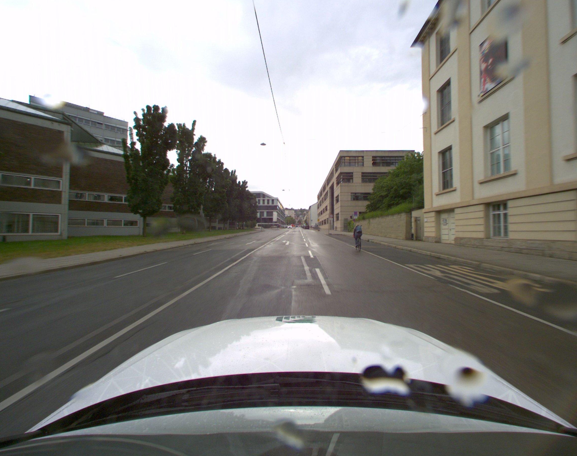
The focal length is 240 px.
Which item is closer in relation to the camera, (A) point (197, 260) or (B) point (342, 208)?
(A) point (197, 260)

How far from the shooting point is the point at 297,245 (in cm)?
1810

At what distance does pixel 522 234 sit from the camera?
1133 cm

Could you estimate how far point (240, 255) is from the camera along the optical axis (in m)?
12.4

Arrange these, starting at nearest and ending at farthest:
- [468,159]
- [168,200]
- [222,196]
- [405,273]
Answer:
[405,273] → [468,159] → [168,200] → [222,196]

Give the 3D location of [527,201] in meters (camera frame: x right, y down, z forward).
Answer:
(11.00, -1.22, 11.02)

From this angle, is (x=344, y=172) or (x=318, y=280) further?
(x=344, y=172)

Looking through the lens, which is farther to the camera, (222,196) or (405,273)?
(222,196)

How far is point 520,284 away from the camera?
638 centimetres

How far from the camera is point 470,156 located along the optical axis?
14.7 metres

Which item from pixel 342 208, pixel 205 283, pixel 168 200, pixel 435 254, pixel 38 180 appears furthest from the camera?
pixel 342 208

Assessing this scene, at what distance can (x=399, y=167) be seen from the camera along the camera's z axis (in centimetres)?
3441

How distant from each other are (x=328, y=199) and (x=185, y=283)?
71347 mm

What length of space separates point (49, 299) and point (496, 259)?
14334 mm

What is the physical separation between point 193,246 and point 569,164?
2107 centimetres

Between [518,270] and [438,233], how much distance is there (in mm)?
11643

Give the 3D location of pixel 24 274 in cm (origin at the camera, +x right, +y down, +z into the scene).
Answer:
(-886, 155, 838)

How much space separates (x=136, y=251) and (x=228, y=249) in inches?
210

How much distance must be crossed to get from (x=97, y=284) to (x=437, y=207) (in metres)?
20.1

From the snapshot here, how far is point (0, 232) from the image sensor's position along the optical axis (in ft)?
60.7

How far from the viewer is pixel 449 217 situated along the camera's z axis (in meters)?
17.5

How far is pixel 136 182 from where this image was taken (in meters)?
24.5

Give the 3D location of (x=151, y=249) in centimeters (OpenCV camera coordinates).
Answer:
(-886, 136, 1595)
